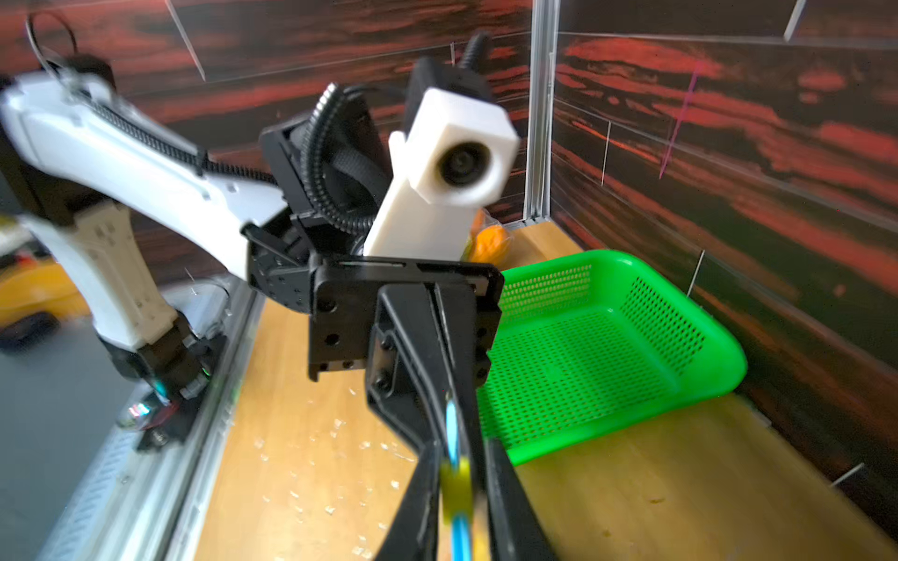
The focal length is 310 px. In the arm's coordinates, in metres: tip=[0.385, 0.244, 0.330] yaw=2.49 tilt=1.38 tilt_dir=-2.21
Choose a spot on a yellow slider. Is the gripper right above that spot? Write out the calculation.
Yellow slider: pixel (457, 484)
Where the gripper would land: (457, 460)
Gap right in the picture: about 0.000 m
Gap up in the picture: about -0.005 m
Picture right, in the arm's axes = (cos(yaw), sin(yaw)) = (cos(2.49), sin(2.49)) = (-0.795, 0.606)
Picture up, in the arm's axes = (-sin(yaw), cos(yaw)) = (-0.606, -0.795)
Move = gap right * picture right + gap up * picture up = 0.000 * (-0.795, 0.606) + (-0.005) * (-0.606, -0.795) = (0.003, 0.004) m
Target = tip + move = (0.385, 0.244) + (0.003, 0.004) = (0.388, 0.248) m
Length of the move = sqrt(0.003^2 + 0.004^2) = 0.005 m
Lined up (within 0.02 m)? 0.005 < 0.02, so yes
